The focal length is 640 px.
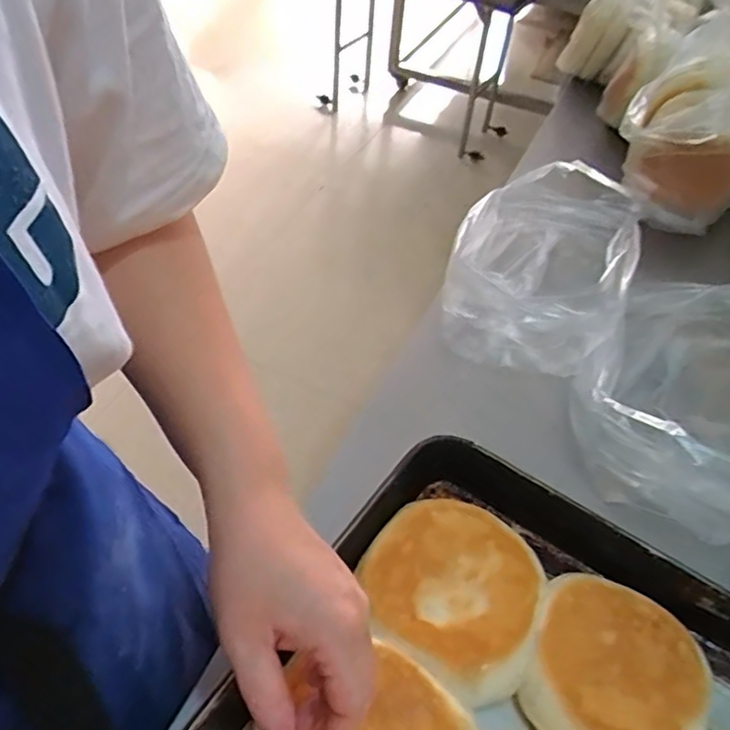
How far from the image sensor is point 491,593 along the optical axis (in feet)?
1.518

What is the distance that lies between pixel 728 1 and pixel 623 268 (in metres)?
0.777

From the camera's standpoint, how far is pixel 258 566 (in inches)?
12.30

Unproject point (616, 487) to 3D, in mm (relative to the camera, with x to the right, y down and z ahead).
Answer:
(216, 105, 548)

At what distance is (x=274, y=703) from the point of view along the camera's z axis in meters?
0.311

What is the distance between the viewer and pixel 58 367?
0.642 ft

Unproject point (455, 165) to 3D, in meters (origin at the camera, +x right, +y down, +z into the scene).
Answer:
(0.350, -0.771, 2.465)

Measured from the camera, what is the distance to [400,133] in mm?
2715

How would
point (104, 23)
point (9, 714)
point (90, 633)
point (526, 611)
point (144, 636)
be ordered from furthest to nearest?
point (526, 611) → point (144, 636) → point (90, 633) → point (9, 714) → point (104, 23)

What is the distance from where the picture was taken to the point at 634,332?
651 millimetres

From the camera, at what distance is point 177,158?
0.322 metres

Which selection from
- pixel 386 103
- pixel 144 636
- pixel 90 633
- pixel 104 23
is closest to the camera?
pixel 104 23

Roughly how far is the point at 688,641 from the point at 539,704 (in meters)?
0.120

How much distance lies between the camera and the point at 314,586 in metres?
0.317

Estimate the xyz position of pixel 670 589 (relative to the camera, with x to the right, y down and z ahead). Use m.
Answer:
(0.225, 0.165, 0.470)

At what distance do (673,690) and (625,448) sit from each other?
177mm

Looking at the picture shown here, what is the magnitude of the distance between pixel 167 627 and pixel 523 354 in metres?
0.390

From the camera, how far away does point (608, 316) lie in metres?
0.599

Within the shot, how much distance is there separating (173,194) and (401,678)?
0.328 metres

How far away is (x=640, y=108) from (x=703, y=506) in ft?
1.777

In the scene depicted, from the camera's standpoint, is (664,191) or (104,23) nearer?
(104,23)

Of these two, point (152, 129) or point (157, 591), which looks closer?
point (152, 129)

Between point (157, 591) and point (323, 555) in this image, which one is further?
point (157, 591)
